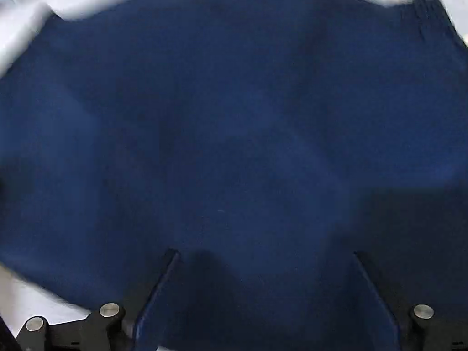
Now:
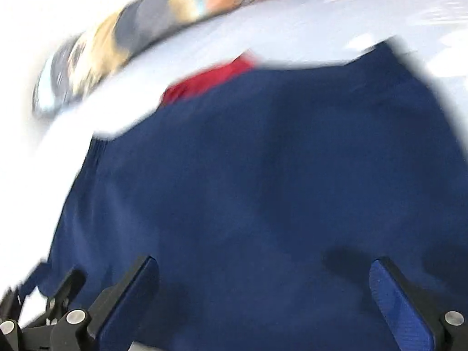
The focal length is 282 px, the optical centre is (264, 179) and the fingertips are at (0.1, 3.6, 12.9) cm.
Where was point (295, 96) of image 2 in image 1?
[334, 6]
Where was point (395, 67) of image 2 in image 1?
[445, 20]
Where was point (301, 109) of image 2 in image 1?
[340, 18]
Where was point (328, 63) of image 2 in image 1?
out of view
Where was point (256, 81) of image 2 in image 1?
out of view
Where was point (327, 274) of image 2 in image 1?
[364, 214]
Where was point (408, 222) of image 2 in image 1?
[466, 169]
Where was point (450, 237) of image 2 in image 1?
out of view
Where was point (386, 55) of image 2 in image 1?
[436, 7]
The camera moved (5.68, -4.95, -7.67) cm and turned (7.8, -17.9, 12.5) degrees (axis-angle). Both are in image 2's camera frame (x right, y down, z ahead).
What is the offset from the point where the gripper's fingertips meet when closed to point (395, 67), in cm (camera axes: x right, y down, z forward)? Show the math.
Same point in image 1: (445, 20)
Lens distortion: too large to triangulate
Depth by eye ≈ 24.1 cm
Right of the camera ≈ 13.0 cm
Down from the camera ≈ -11.1 cm
From the fingertips = (right, down, depth) − fingertips = (13.0, -11.1, 24.1) − (0.1, 3.6, 12.9) = (12.9, -14.7, 11.2) cm
Is that point where the fingertips would close? no
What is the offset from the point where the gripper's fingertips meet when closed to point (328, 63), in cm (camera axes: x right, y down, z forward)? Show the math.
Same point in image 1: out of view, so can't triangulate
Depth by eye ≈ 28.2 cm
Right of the camera ≈ 6.9 cm
Down from the camera ≈ -12.5 cm
From the fingertips = (right, down, depth) − fingertips = (6.9, -12.5, 28.2) − (0.1, 3.6, 12.9) = (6.8, -16.1, 15.3) cm
Is that point where the fingertips would close? no
